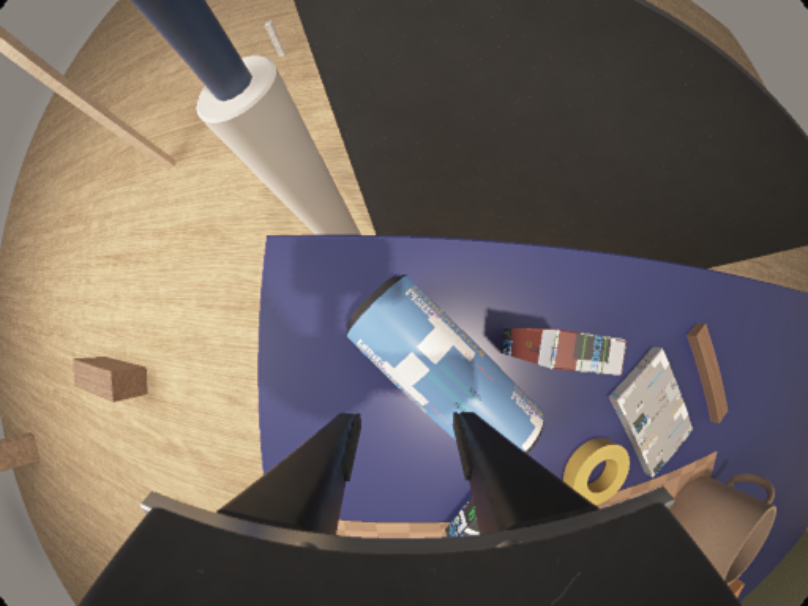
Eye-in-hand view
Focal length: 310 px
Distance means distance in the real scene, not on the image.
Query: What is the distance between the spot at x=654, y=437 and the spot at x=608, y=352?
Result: 166 millimeters
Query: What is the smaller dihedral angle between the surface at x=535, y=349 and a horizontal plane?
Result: 90 degrees
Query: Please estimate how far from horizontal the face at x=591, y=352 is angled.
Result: 0 degrees
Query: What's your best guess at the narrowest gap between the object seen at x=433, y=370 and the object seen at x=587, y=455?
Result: 67 millimeters
